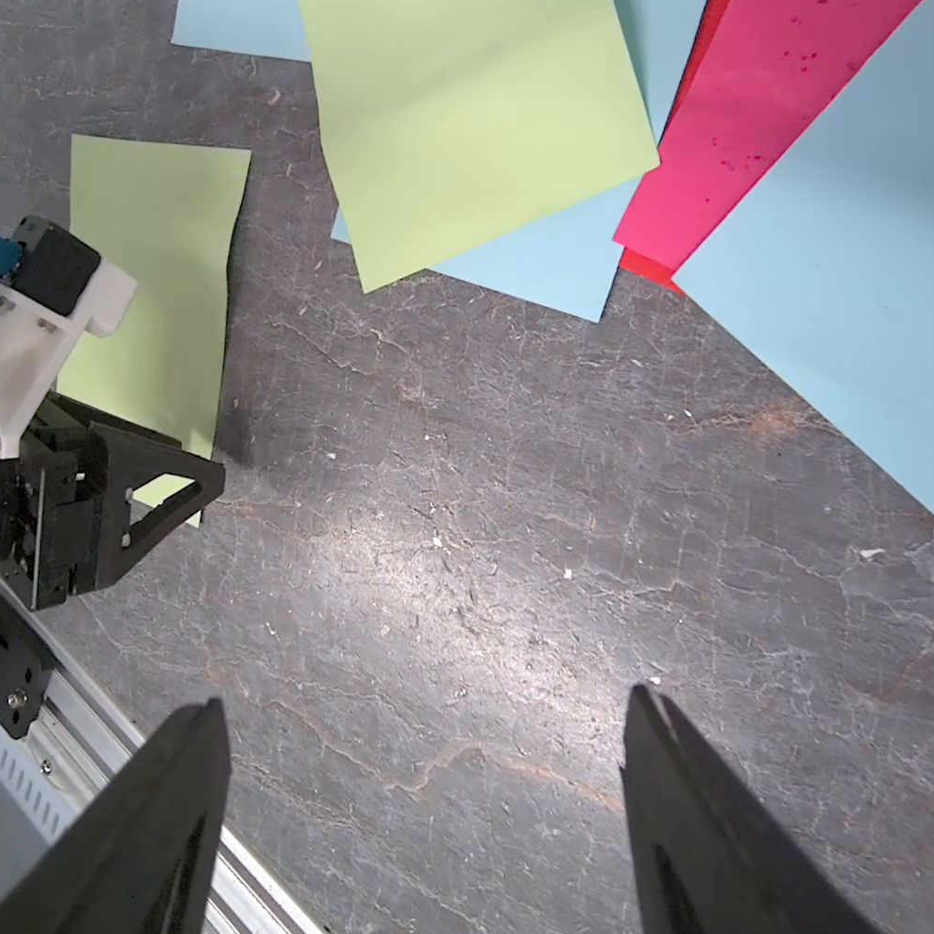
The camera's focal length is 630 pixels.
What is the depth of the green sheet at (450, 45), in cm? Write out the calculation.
Actual size: about 15.1 cm
Opposite edges: (315, 83), (613, 1)
Size in pixels = sqrt((613 - 315)^2 + (83 - 1)^2) = 309 px
Distance = focal length * actual size / size in pixels = 630 * 15.1 / 309 = 30.8 cm
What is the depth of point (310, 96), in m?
0.339
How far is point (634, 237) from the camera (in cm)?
26.5
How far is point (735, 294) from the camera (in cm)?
24.8
